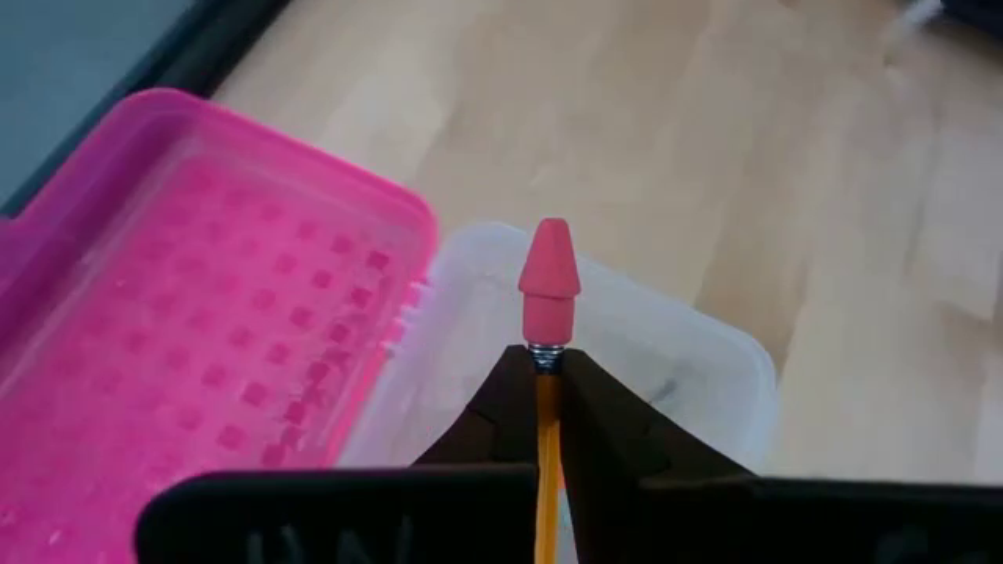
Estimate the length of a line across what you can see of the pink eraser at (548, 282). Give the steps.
Physical span ≈ 1.1 cm
Edge pixels: (519, 282), (579, 282)
Span in the image = 579 − 519 = 60 px
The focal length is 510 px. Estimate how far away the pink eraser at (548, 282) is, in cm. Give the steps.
Depth = focal length × physical span / span in the image = 510 × 1.1 / 60 = 9.3 cm
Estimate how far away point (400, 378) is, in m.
0.204
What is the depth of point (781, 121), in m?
0.279
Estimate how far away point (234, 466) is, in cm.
19.2
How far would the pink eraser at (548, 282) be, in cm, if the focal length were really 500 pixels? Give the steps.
Depth = focal length × physical span / span in the image = 500 × 1.1 / 60 = 9.2 cm
